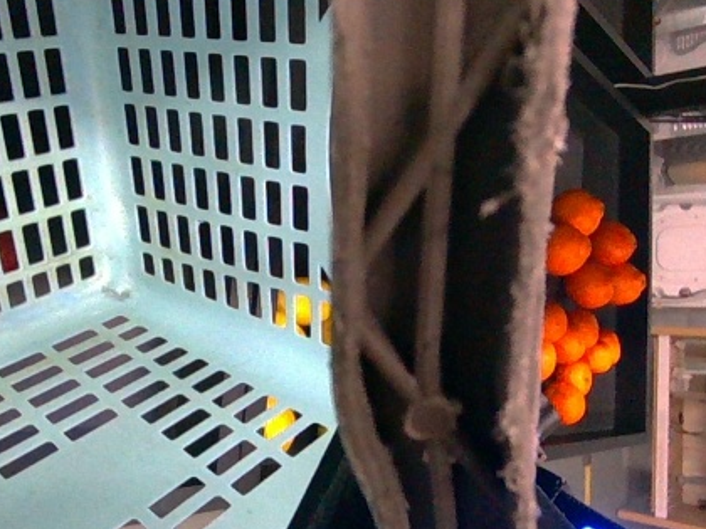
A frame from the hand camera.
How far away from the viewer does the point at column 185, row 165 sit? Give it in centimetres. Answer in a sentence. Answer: Relative to the camera, the point at column 185, row 165 sits at a depth of 31.4 centimetres.
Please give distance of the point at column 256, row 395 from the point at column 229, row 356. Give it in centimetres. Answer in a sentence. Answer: Measured in 3D, the distance from the point at column 256, row 395 to the point at column 229, row 356 is 2.8 centimetres.
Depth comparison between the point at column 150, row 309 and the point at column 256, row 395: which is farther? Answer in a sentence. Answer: Of the point at column 150, row 309 and the point at column 256, row 395, the one with the larger depth is the point at column 150, row 309.
